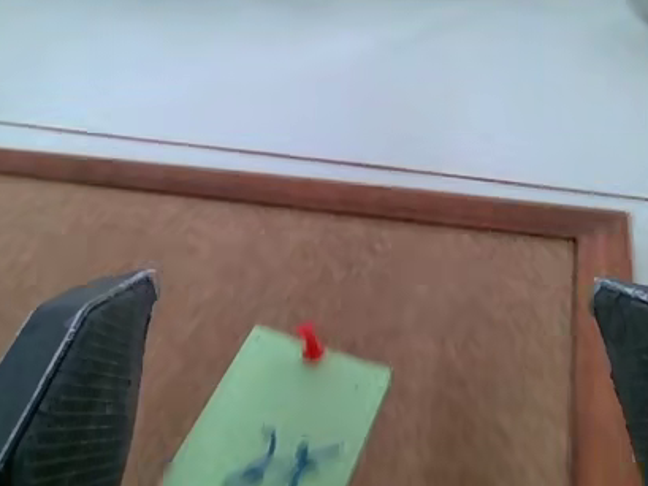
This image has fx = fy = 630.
how far away is the point at [162, 423] from the camera in this shot
~7.5in
quick q: the point at [393, 303] under 20in from the cam? Write 1 for yes and 0 for no.
1
depth of the point at [62, 393]
~2.6in
The point at [602, 16] — depth?
~14.5in
Tell me how far it is between the point at [19, 477] and the point at [26, 230].
~9.1in
Depth to the point at [19, 477], please.
~2.3in
Estimate depth: the point at [26, 230].
~10.4in
Give me the depth of the point at [442, 165].
~11.4in
